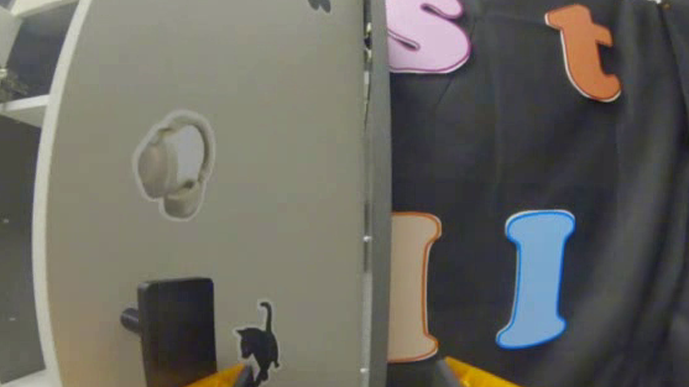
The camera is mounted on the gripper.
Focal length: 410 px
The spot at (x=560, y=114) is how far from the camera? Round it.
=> 0.72 meters
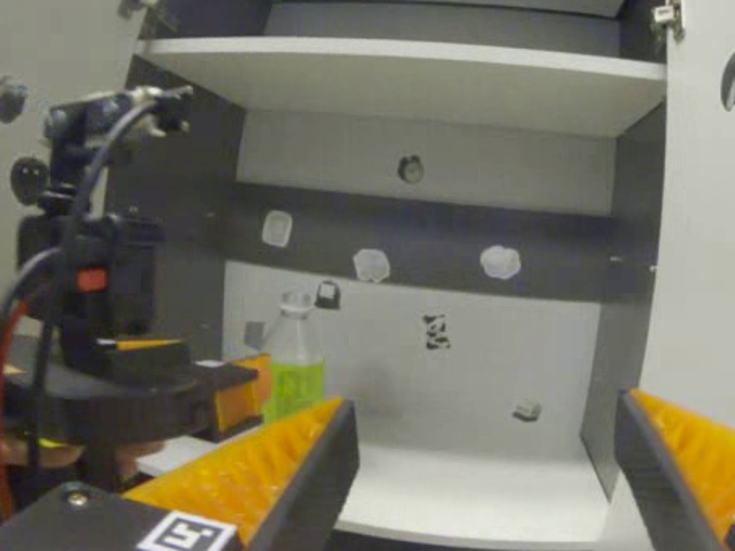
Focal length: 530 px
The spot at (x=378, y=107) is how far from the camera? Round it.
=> 0.59 meters
